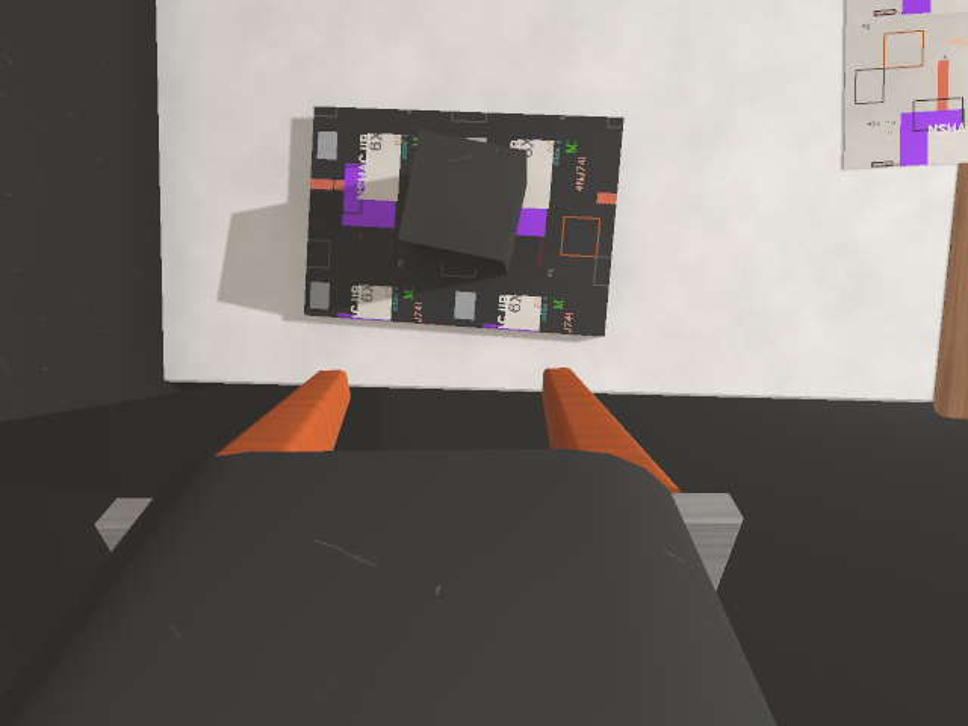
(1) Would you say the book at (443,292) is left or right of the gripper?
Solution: left
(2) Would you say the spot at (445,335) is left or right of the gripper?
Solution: left
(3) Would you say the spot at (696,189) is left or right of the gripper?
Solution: right
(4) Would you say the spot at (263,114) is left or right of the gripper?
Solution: left
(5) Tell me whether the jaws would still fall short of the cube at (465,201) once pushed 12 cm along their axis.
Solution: Yes.
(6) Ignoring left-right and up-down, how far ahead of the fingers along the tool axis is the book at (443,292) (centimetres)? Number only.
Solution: 21
